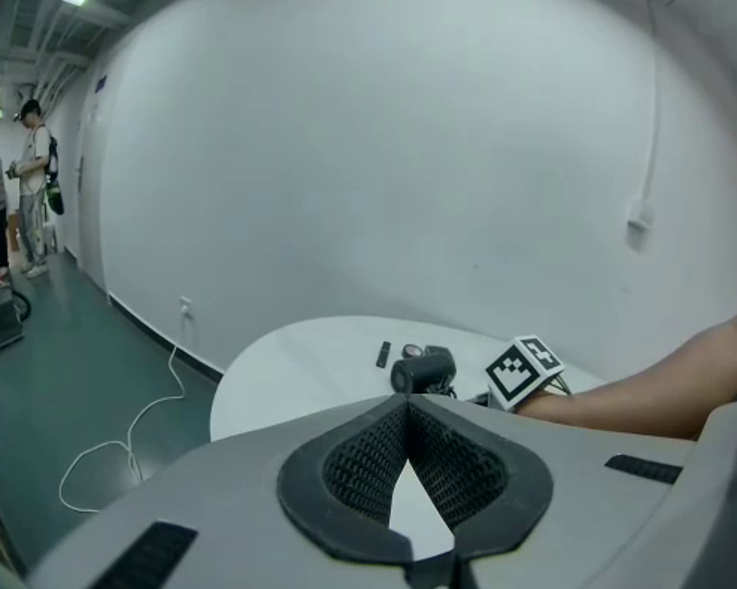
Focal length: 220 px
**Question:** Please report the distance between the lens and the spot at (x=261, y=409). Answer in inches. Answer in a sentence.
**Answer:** The spot at (x=261, y=409) is at a depth of 12.9 in.

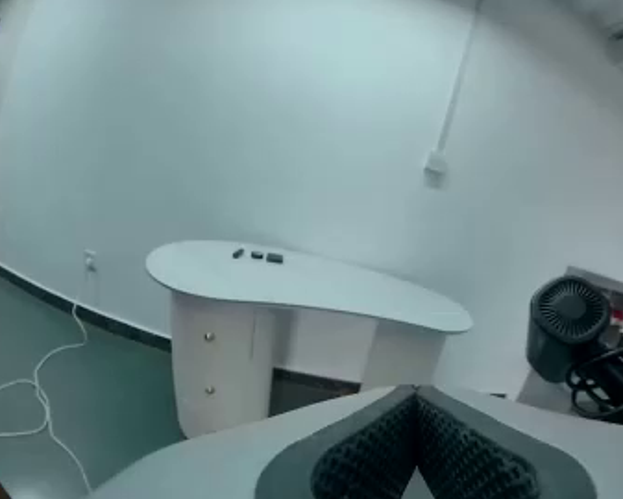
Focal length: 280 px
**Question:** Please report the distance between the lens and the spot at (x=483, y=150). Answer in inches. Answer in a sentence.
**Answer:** The spot at (x=483, y=150) is at a depth of 45.1 in.

